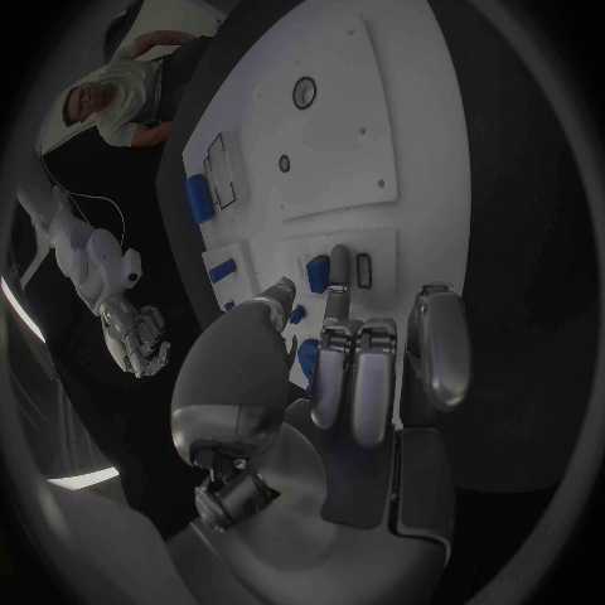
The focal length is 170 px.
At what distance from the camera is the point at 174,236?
367 millimetres

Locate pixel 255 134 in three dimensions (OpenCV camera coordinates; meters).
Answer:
(-0.051, -0.135, 0.136)

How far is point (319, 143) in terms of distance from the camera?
0.345 ft

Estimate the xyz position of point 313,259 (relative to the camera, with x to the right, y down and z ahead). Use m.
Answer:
(0.006, -0.030, 0.145)

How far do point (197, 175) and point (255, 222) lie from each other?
0.114 m

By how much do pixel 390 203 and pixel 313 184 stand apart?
0.193 feet

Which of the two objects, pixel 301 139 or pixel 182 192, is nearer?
pixel 301 139

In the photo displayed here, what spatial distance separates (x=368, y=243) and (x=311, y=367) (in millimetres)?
143

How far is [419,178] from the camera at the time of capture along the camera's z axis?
3.40 inches

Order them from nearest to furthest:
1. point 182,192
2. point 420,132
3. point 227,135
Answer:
point 420,132 → point 227,135 → point 182,192

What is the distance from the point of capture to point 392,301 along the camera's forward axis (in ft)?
0.414

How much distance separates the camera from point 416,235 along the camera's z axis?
103 millimetres

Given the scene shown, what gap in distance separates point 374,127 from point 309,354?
0.197m

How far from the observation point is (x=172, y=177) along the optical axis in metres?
0.271

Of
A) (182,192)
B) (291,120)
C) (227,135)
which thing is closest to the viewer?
(291,120)

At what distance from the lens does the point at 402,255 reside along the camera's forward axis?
0.375 feet

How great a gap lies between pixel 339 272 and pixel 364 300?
36mm

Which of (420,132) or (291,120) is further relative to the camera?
(291,120)

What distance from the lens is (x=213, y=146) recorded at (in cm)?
14.7

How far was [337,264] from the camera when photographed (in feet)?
0.405

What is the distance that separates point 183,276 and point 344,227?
1.623 feet

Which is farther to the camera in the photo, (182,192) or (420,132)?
(182,192)

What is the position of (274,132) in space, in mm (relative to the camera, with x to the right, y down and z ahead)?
(-28, -119, 121)
